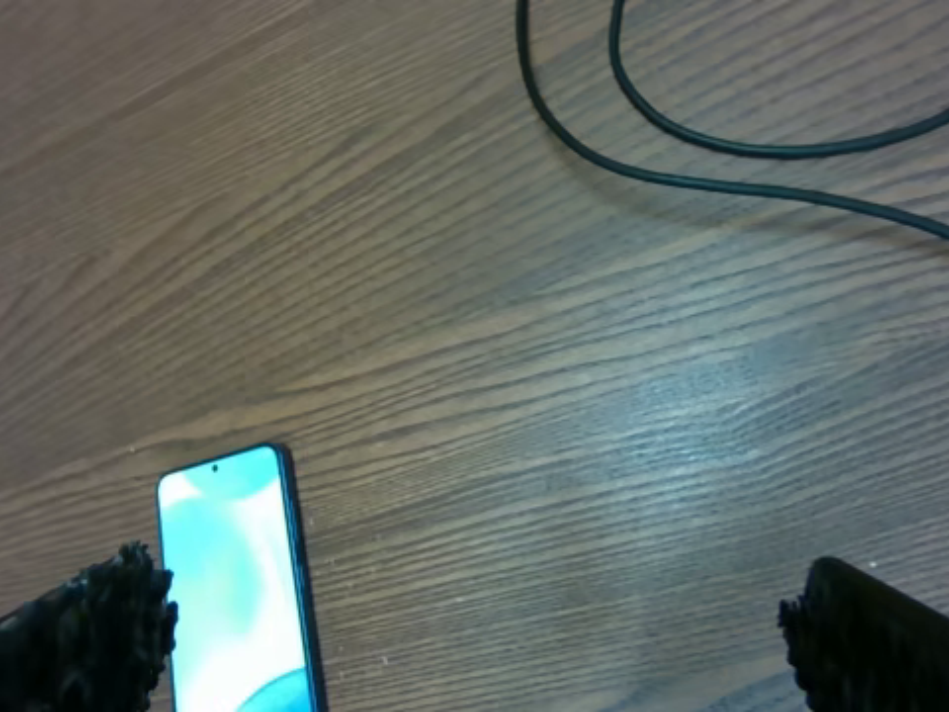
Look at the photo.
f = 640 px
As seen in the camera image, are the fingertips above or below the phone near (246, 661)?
Above
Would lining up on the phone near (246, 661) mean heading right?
No
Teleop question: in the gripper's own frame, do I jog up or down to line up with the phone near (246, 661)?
Down
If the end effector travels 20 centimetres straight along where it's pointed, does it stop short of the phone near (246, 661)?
No
